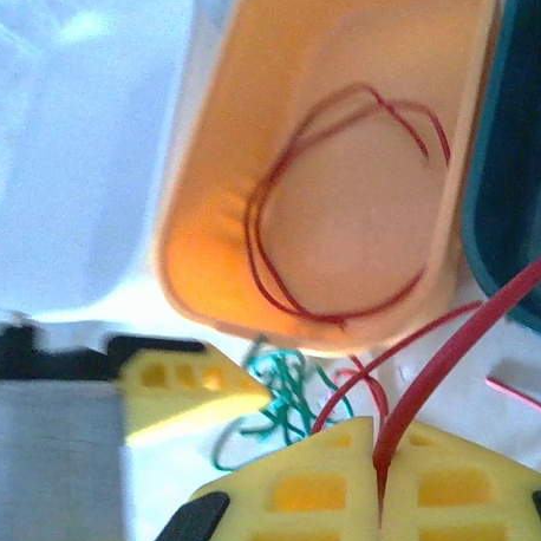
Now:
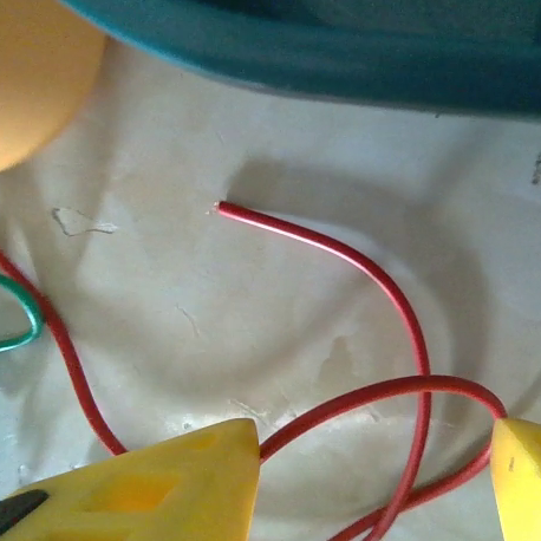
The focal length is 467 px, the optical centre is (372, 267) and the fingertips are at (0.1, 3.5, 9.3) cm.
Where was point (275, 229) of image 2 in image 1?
[513, 395]
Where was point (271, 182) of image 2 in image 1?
[513, 371]
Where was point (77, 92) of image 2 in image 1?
[438, 313]
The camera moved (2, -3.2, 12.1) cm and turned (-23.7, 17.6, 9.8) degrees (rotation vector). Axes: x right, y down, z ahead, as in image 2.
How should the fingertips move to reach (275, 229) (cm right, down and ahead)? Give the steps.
In image 1: (513, 395)
Lens distortion: small
With the camera's turn undone = (513, 395) rotated by (23.7, -17.6, -9.8) degrees = (365, 184)
Shift in x = 365 − 275 = 90 px
Pixels from centre = 365 − 372 = -7 px
Depth = (focal length × move right − pixels from centre × move ahead) / shift = (467 × 2 − (-7) × 12.1) / 90 = (934 − (-84.7)) / 90 = 1018.7 / 90 = 11.3 cm
Right of the camera = (x − centre x) × depth / focal length = (275 − 372) × 11.3 / 467 = -2.3 cm
Down from the camera = (y − centre y) × depth / focal length = (229 − 267) × 11.3 / 467 = -0.9 cm
Offset = (right, down, depth) − fingertips = (-2.3, -0.9, 11.3) − (0.1, 3.5, 9.3) = (-2.4, -4.4, 2.0) cm
Is that point where the fingertips would close? no
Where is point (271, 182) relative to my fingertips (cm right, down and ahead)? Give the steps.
In image 1: (513, 371)
Lens distortion: small
With the camera's turn undone = (513, 371) rotated by (23.7, -17.6, -9.8) degrees = (363, 162)
Shift in x = 363 − 271 = 92 px
Pixels from centre = 363 − 372 = -9 px
Depth = (focal length × move right − pixels from centre × move ahead) / shift = (467 × 2 − (-9) × 12.1) / 92 = (934 − (-108.9)) / 92 = 1042.9 / 92 = 11.3 cm
Right of the camera = (x − centre x) × depth / focal length = (271 − 372) × 11.3 / 467 = -2.4 cm
Down from the camera = (y − centre y) × depth / focal length = (182 − 267) × 11.3 / 467 = -2.1 cm
Offset = (right, down, depth) − fingertips = (-2.4, -2.1, 11.3) − (0.1, 3.5, 9.3) = (-2.5, -5.6, 2.0) cm
Is that point where the fingertips would close? no
